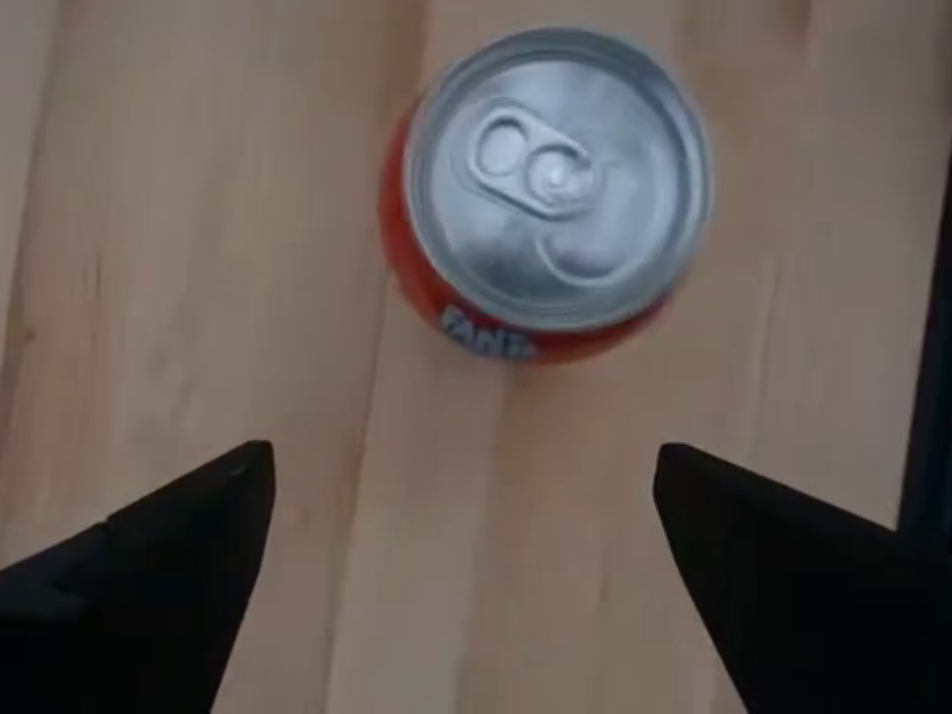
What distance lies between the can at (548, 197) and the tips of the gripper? Approx. 0.052 m.
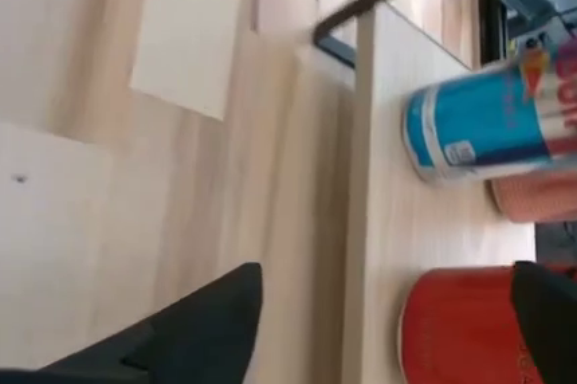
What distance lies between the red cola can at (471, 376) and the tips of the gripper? Approx. 0.086 m.
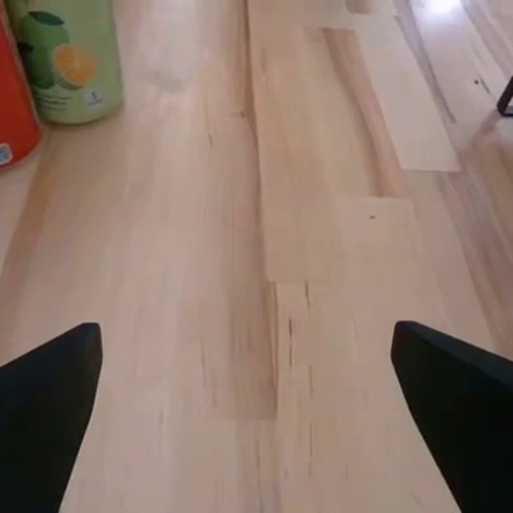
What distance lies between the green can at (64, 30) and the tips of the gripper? Approx. 0.224 m.
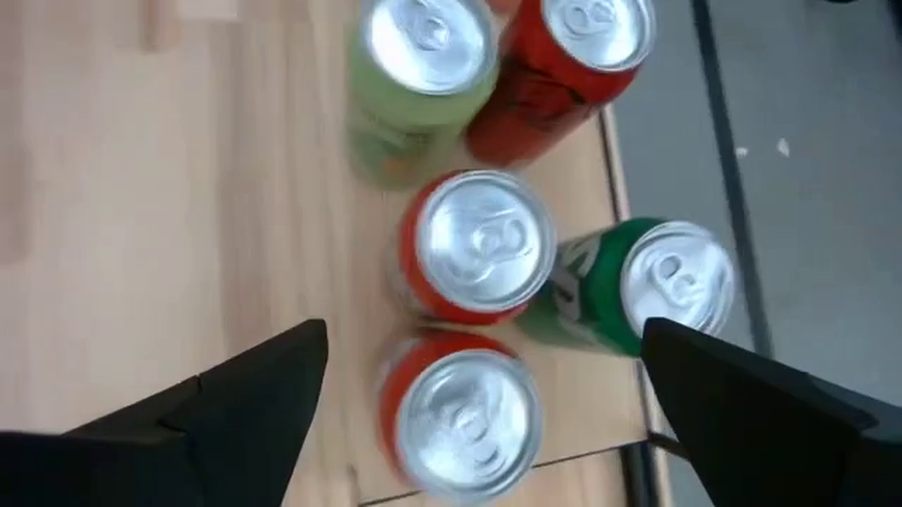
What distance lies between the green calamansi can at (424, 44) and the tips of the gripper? Approx. 0.125 m.
